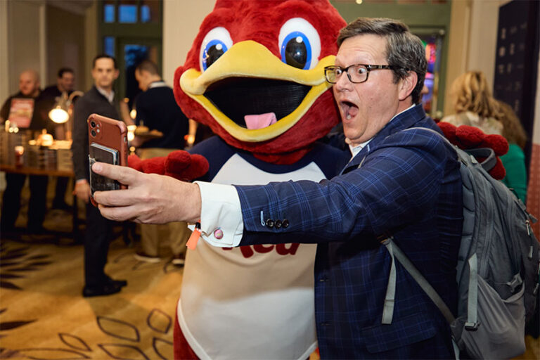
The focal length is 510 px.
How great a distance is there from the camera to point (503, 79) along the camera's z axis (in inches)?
186

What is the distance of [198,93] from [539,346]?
2542 mm

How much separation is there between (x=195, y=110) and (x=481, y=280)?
1.01 m

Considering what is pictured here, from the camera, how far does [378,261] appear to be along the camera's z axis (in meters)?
1.25

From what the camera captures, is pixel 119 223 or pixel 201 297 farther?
pixel 119 223

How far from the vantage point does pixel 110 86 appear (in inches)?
132

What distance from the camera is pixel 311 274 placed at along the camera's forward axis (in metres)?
1.62

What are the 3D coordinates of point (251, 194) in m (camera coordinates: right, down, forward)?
(-0.04, 0.03, 0.97)

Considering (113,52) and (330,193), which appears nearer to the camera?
(330,193)

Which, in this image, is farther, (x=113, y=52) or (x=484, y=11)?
(x=113, y=52)

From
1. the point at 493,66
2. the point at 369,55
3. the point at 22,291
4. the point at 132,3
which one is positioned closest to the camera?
the point at 369,55

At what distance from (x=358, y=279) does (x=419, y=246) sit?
0.56 feet

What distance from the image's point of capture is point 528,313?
1.47m

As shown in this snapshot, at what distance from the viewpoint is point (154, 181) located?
0.87 meters

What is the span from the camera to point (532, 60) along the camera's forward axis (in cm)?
396

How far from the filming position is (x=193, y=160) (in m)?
1.48

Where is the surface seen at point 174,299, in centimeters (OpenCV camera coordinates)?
(-65, 82, 349)

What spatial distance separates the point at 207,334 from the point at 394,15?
6340mm

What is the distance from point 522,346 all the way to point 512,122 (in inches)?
80.4

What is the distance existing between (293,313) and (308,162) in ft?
1.61

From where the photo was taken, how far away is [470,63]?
5.83 m

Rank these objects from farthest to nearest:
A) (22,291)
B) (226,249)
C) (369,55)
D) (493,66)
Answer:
(493,66) → (22,291) → (226,249) → (369,55)

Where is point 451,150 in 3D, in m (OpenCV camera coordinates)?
(0.44, -0.07, 1.22)
